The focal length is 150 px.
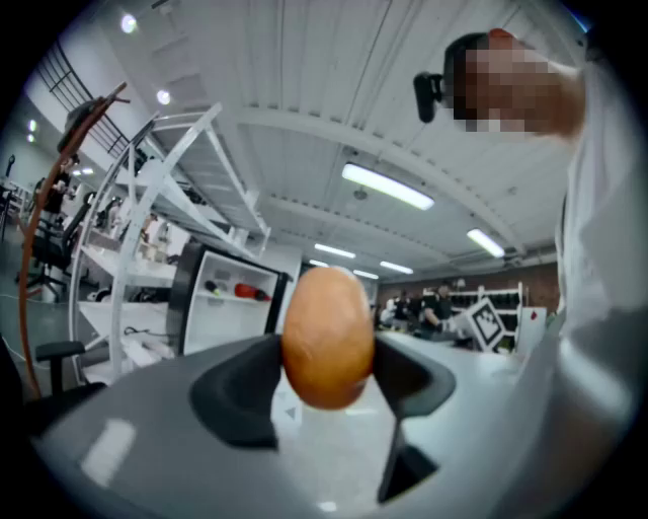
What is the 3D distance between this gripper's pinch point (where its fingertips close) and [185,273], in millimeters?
626

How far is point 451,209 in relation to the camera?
2026 mm

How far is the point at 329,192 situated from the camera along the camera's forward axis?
2.576 m

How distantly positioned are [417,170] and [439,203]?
3.210 feet

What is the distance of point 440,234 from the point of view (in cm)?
283.2

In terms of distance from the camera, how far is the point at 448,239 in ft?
9.603

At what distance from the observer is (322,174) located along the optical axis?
7.185ft

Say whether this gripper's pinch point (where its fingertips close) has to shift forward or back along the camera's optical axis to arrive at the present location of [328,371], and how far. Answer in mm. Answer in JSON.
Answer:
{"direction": "back", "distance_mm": 41}

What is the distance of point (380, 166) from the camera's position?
1.757m

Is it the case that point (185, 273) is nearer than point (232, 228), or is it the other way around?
point (185, 273)

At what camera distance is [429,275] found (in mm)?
4732

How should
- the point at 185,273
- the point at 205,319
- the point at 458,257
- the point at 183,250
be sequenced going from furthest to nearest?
1. the point at 458,257
2. the point at 205,319
3. the point at 183,250
4. the point at 185,273

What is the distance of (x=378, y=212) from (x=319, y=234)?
2134 millimetres

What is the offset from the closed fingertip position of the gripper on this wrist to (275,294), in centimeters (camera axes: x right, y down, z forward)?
(-26.0, 12.5, 64.3)

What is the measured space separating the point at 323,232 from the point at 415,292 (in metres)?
3.892

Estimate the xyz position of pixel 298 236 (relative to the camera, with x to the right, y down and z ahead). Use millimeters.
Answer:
(-873, -752, 4888)

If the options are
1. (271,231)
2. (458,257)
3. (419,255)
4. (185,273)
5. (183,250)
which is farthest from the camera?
(271,231)

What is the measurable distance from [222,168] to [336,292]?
128.2 centimetres

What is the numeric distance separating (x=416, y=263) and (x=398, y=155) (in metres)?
4.147

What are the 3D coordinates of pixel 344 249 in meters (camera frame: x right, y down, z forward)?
(0.670, -0.336, 5.130)

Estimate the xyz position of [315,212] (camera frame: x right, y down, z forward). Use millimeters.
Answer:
(-205, -1014, 3173)

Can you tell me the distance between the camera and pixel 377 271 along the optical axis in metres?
6.186

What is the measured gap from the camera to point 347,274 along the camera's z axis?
0.095 m

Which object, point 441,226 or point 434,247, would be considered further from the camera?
point 434,247

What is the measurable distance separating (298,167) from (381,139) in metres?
1.293

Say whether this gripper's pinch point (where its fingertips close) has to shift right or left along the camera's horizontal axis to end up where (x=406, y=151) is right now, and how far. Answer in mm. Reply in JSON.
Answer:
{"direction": "right", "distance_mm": 916}

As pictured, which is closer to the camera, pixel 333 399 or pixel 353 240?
pixel 333 399
